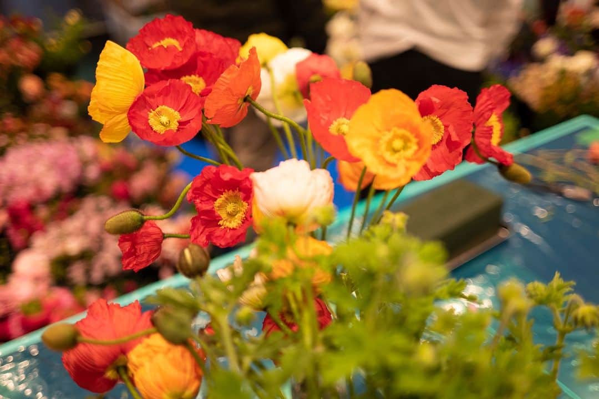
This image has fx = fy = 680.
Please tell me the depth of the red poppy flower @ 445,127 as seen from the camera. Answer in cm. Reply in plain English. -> In this image, the depth of the red poppy flower @ 445,127 is roughly 61.2 centimetres.
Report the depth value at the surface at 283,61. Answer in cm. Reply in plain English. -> From the lens, the surface at 283,61 is about 75.8 centimetres away.
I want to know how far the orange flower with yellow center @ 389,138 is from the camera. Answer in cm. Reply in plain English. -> In camera coordinates, the orange flower with yellow center @ 389,138 has a depth of 55.3 centimetres.
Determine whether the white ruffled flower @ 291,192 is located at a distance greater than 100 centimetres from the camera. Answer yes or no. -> No
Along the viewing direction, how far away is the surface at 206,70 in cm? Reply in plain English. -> The distance from the camera to the surface at 206,70 is 65.3 centimetres.
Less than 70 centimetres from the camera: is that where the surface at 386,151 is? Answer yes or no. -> Yes
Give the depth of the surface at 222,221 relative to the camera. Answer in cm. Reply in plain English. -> From the viewpoint of this photo, the surface at 222,221 is 62.2 centimetres away.
